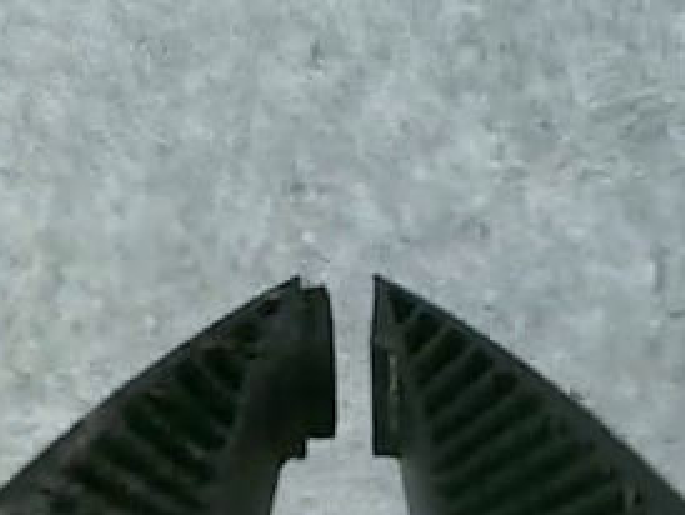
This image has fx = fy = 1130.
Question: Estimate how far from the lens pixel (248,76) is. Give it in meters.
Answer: About 0.241 m from the camera.

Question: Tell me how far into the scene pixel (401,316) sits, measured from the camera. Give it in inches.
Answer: Approximately 5.1 in.

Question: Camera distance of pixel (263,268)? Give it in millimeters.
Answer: 249 mm from the camera.

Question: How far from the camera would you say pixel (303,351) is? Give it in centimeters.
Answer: Maybe 12.5 cm.

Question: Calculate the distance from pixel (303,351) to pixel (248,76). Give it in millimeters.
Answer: Somewhere around 127 mm.

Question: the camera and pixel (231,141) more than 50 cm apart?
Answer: No

